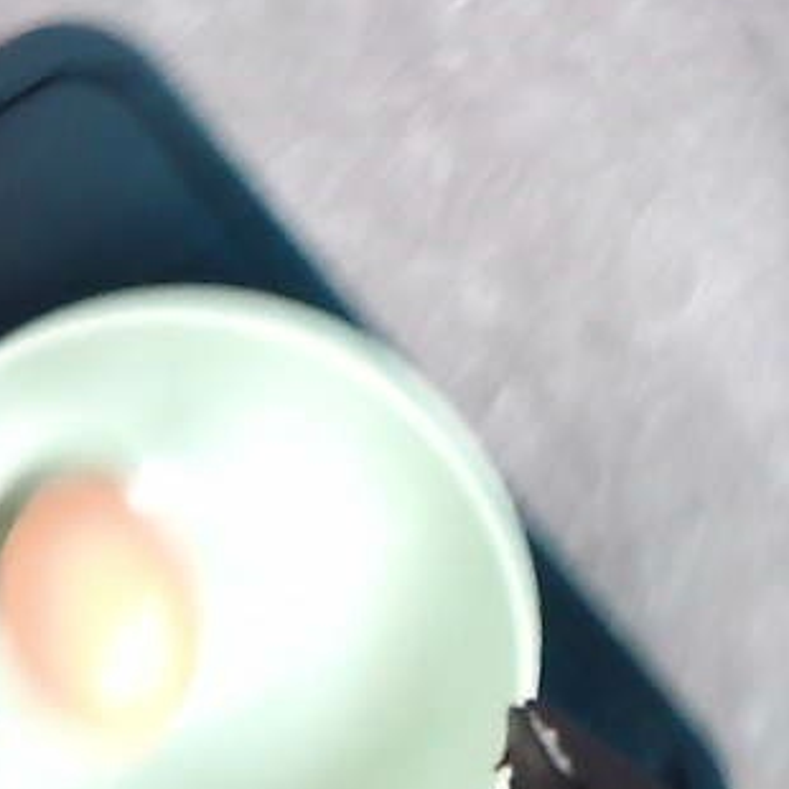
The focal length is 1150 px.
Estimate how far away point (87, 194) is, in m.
0.29
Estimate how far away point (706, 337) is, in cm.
32.6
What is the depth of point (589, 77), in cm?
33.3
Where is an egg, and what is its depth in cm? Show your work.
Position in the image: (90, 579)
Edge pixels: (15, 519), (179, 700)
Apparent span = √((179 - 15)² + (700 - 519)²) = 244 px
Real span ≈ 5.7 cm
Depth = focal length × real span / apparent span = 1150 × 5.7 / 244 = 26.9 cm
